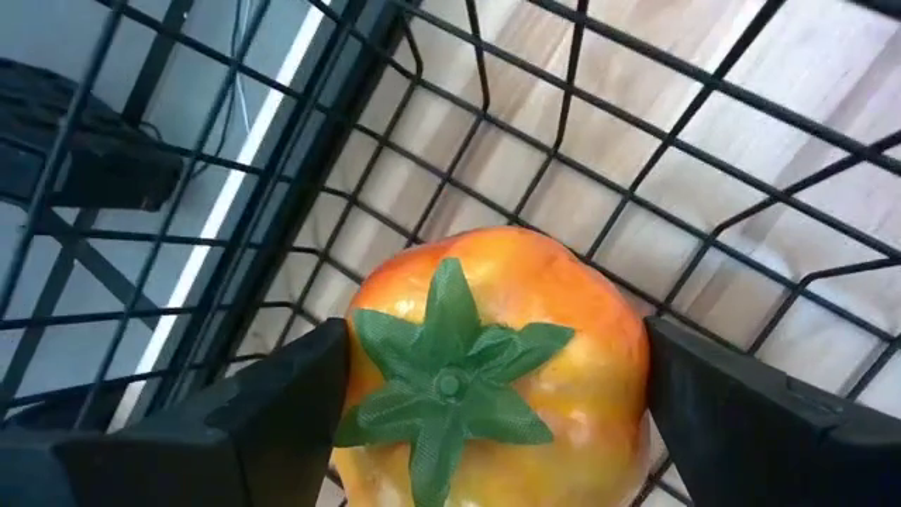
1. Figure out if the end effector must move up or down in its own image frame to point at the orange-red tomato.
up
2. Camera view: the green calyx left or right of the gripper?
left
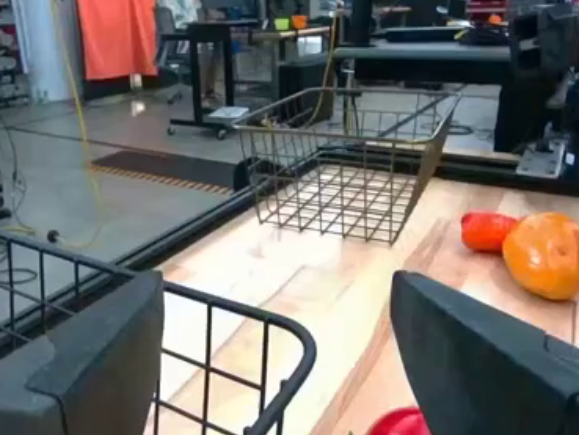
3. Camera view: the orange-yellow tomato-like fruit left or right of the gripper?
right
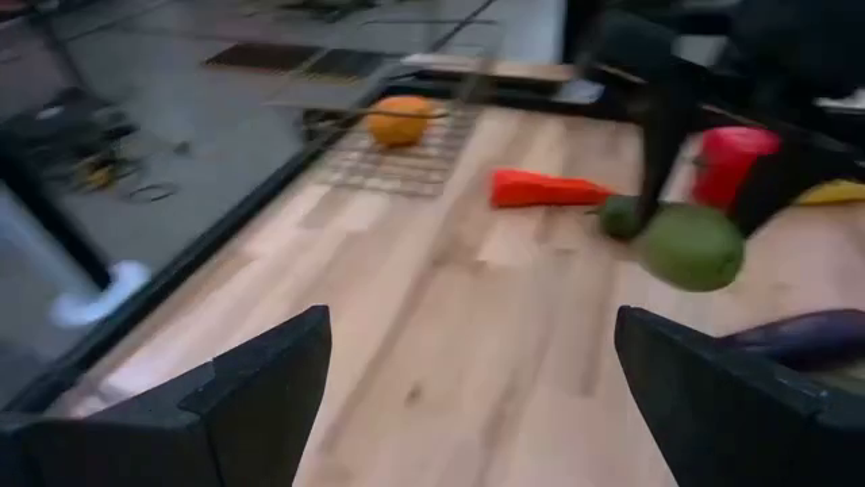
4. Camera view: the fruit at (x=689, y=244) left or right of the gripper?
right
